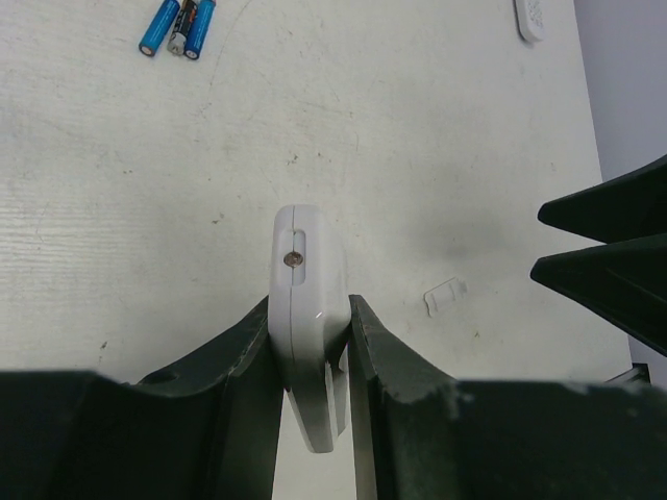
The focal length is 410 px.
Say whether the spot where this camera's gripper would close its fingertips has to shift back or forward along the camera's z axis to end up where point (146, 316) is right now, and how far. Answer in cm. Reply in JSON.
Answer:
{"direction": "forward", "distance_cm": 8.6}

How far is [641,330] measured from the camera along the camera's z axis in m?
0.210

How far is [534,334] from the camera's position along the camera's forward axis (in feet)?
1.619

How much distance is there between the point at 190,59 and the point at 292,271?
22.9 cm

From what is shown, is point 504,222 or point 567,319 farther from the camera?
point 567,319

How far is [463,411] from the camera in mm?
32

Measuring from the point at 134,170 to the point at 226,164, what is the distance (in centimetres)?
6.0

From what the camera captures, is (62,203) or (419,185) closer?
(62,203)

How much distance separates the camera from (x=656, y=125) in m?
0.664

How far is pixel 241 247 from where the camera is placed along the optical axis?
0.909ft

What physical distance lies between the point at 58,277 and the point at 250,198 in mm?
125

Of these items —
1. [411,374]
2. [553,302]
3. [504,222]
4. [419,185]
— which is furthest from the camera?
[553,302]

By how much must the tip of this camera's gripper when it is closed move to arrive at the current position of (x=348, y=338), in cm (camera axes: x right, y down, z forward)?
(1.0, 0.8, -2.4)

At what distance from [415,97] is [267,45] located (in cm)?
16.9

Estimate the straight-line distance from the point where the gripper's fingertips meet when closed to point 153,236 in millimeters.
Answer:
141

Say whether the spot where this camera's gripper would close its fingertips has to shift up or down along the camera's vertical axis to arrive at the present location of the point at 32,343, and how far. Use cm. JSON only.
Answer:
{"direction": "down", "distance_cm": 2.7}

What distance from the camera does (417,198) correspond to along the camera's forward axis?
39.4cm

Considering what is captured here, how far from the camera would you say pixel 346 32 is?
1.203 feet

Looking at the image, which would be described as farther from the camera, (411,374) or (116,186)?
(116,186)

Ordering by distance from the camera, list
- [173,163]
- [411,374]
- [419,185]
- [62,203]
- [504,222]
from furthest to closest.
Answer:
[504,222]
[419,185]
[173,163]
[62,203]
[411,374]

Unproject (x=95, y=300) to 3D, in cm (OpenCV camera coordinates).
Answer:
(-12.8, 2.5, 22.1)

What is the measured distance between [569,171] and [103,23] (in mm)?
628

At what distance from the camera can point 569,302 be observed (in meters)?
0.563

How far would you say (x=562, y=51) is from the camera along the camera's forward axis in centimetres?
66.8

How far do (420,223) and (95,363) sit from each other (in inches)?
11.36

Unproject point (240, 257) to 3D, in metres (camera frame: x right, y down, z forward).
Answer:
(-0.061, 0.002, 0.276)

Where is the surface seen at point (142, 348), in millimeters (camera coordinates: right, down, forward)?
(-108, 53, 232)
